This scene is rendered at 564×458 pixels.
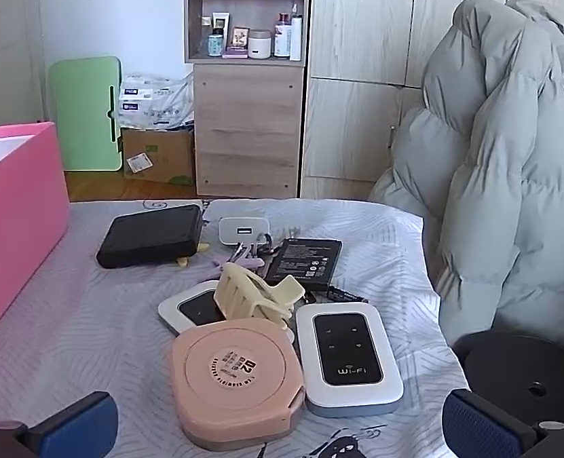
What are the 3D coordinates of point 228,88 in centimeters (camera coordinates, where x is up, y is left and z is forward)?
(56.9, 21.3, 198.4)

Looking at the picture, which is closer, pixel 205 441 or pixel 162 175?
pixel 205 441

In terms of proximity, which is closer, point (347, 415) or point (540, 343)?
point (347, 415)

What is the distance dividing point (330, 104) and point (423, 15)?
1.700 ft

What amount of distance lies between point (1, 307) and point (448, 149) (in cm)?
82.7

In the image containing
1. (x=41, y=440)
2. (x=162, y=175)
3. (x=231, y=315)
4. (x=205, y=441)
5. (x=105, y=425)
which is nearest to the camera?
(x=41, y=440)

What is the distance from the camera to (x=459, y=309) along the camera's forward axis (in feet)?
2.54

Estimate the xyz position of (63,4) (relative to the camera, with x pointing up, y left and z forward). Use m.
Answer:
(1.108, 1.034, 2.108)

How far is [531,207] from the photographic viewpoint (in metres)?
0.74

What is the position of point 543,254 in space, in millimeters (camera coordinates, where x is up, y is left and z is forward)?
(-33, -433, 760)

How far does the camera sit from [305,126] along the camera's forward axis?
202.4 cm

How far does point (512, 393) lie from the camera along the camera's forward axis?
2.120 ft

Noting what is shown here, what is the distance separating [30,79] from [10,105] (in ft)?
0.73

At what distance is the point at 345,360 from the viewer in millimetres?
291

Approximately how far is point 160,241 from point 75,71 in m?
2.22

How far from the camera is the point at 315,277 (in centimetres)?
36.8

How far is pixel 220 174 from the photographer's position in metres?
2.16

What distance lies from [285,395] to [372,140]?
186.1 centimetres

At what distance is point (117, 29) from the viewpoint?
216.1cm

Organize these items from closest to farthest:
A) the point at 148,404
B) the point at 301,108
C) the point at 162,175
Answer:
the point at 148,404
the point at 301,108
the point at 162,175

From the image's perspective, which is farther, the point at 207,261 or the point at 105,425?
the point at 207,261

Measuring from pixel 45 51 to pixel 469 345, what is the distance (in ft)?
7.70

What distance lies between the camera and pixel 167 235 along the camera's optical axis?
1.332ft
